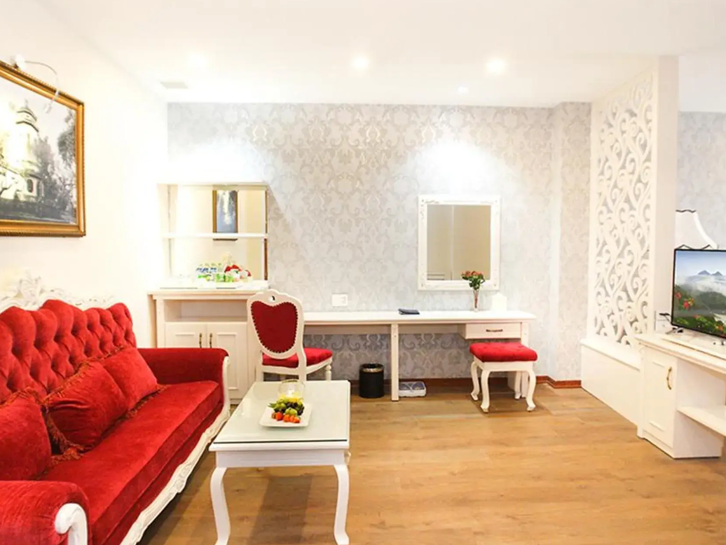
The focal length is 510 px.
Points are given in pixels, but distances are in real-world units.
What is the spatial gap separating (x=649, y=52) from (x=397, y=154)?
2.26 metres

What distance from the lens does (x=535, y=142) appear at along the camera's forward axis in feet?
16.9

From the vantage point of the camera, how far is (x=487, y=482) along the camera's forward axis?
3.03 m

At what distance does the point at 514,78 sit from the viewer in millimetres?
4216

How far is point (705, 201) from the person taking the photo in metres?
5.35

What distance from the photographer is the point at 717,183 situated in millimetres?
5346

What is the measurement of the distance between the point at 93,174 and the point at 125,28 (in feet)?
3.23

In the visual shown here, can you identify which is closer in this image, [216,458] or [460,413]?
[216,458]

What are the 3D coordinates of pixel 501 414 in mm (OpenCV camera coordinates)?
(1173, 1204, 4261)

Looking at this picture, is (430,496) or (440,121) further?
(440,121)

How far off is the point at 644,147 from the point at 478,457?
2706 mm

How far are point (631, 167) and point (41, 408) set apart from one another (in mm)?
4395

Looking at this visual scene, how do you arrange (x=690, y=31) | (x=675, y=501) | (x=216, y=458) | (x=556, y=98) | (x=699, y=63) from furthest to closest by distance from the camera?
(x=556, y=98) > (x=699, y=63) > (x=690, y=31) > (x=675, y=501) > (x=216, y=458)

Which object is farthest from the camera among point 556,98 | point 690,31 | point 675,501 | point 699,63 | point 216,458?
point 556,98

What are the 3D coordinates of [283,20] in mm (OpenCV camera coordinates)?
(-476, -1519, 3150)

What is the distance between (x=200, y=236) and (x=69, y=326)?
194 cm

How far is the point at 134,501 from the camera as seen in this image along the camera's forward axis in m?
2.15

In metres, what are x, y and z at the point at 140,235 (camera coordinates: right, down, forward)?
(-1.87, -0.31, 4.33)

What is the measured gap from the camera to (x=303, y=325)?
4239 millimetres

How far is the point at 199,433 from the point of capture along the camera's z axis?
3.10m

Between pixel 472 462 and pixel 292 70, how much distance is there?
318cm

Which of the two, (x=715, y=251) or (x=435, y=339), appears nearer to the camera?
(x=715, y=251)

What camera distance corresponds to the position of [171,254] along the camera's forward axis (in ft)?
16.1
